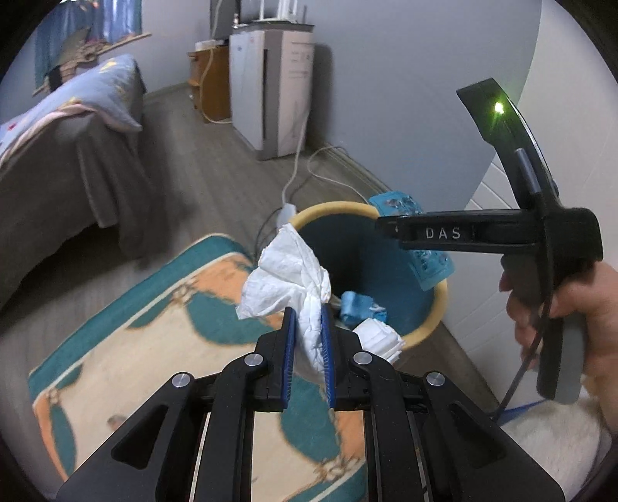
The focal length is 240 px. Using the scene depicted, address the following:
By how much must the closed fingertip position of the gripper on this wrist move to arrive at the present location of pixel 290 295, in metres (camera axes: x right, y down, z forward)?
(-0.010, -0.012, -0.001)

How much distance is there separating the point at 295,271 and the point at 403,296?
341 millimetres

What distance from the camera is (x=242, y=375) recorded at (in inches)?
2.67

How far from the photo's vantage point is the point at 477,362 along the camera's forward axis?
0.46m

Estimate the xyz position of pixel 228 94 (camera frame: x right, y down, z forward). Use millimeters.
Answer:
(-492, -974, 1142)

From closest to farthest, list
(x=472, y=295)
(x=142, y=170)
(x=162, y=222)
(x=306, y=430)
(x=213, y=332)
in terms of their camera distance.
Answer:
(x=306, y=430) → (x=213, y=332) → (x=472, y=295) → (x=142, y=170) → (x=162, y=222)

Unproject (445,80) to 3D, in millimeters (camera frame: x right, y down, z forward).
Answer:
(346, -444, 405)

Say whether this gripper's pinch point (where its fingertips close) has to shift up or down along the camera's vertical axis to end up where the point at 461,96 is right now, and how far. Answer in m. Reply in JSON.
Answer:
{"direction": "up", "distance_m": 0.125}

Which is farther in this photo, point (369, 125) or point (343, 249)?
point (369, 125)

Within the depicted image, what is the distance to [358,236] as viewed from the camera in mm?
434

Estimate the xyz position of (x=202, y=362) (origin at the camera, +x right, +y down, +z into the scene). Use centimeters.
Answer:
(-13.0, 13.1, 24.7)

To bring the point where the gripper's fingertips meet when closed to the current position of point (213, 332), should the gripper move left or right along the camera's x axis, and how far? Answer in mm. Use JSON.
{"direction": "left", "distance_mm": 121}

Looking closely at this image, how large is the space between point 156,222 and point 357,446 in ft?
2.69

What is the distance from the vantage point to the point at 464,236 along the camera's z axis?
102 millimetres

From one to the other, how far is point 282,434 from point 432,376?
0.721 ft

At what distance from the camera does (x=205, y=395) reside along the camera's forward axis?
0.206 ft

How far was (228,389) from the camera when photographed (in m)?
0.06

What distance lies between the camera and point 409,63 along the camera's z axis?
1.509ft

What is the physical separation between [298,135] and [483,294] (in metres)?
0.91

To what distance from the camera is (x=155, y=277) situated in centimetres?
29.5

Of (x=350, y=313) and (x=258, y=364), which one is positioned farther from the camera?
(x=350, y=313)

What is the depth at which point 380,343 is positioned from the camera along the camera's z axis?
122mm

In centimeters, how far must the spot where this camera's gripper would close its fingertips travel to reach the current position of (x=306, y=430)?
17.3

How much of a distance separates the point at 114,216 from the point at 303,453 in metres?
0.67

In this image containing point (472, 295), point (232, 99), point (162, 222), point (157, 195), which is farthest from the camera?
point (232, 99)

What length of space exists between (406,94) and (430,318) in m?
0.62

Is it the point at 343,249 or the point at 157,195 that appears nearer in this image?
the point at 343,249
